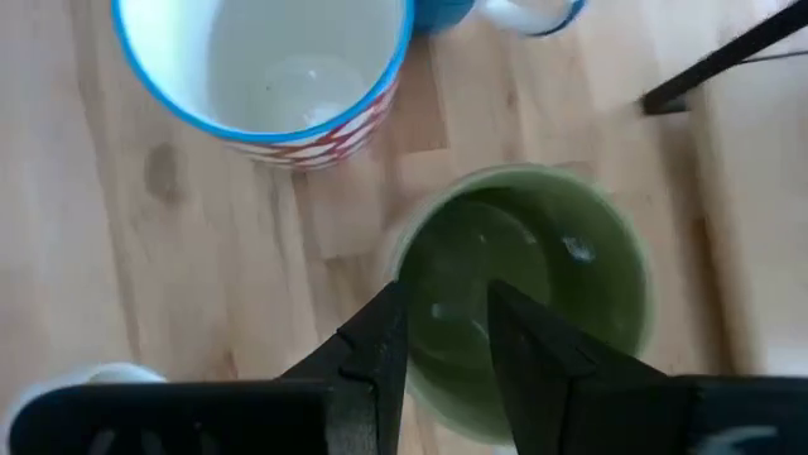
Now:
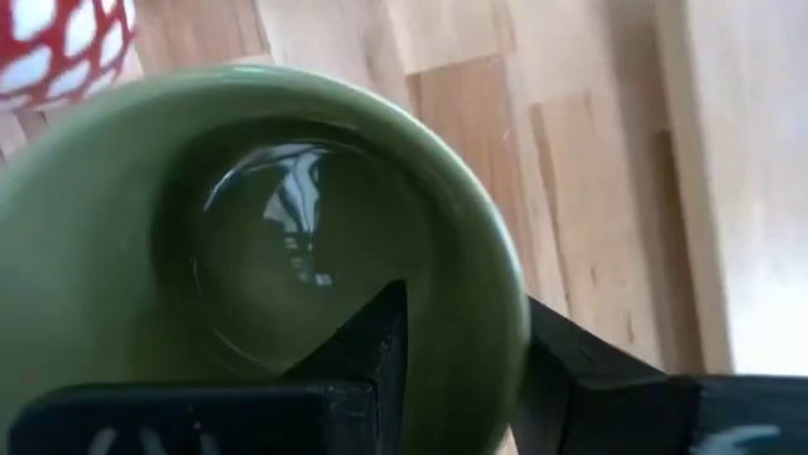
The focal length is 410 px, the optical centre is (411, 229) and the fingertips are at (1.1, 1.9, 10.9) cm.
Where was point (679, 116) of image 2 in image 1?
[716, 208]
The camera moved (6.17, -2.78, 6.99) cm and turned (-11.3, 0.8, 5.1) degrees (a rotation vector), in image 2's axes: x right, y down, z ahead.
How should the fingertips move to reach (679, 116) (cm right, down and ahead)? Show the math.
Match in image 1: (716, 208)
Lens distortion: small
Without the rotation = (716, 208) rotated by (11.3, -0.8, -5.1) degrees = (711, 98)
Disparity in x = 711 - 679 = 32 px
Pixels from centre = 711 - 411 = 300 px
Depth = (focal length · move right - pixels from centre · move ahead) / disparity = (410 · 6.17 - 300 · 6.99) / 32 = (2529.7 - 2097) / 32 = 432.7 / 32 = 13.5 cm
Right of the camera = (x - centre x) · depth / focal length = (679 - 411) · 13.5 / 410 = 8.8 cm
Down from the camera = (y - centre y) · depth / focal length = (116 - 229) · 13.5 / 410 = -3.7 cm
Offset = (right, down, depth) - fingertips = (8.8, -3.7, 13.5) - (1.1, 1.9, 10.9) = (7.7, -5.6, 2.6) cm
Would closing now pinch that exact spot? no
